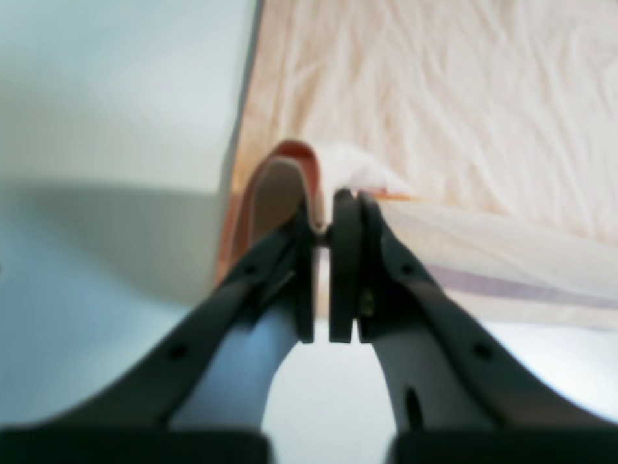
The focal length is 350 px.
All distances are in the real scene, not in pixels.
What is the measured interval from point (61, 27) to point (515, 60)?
303 mm

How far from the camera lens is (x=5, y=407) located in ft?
0.422

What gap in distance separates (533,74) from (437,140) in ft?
0.441

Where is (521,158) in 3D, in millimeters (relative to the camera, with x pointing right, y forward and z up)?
(162, 257, 56)

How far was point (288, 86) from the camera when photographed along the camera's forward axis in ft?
0.621

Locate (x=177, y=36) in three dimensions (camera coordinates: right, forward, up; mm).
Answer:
(-63, 174, 94)

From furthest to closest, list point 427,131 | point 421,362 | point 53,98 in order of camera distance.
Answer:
point 427,131
point 53,98
point 421,362

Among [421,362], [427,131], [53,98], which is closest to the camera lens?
[421,362]

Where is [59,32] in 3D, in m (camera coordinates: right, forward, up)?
(-0.106, 0.157, 0.085)

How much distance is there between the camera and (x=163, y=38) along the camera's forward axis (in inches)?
6.77

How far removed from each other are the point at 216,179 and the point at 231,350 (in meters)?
0.113

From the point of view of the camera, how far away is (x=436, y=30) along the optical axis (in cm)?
24.9

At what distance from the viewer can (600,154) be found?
0.295 m

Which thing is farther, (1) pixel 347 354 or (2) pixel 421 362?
(1) pixel 347 354

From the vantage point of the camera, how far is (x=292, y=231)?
0.338 feet

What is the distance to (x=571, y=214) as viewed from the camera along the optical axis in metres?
0.266

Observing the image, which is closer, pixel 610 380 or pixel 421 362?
pixel 421 362

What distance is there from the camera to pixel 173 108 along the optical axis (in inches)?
6.60

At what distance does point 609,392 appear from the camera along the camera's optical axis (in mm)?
245

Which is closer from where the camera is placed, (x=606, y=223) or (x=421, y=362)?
(x=421, y=362)

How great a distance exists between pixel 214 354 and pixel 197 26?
0.174 meters

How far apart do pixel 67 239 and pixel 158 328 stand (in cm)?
5.0

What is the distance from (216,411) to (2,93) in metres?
0.158
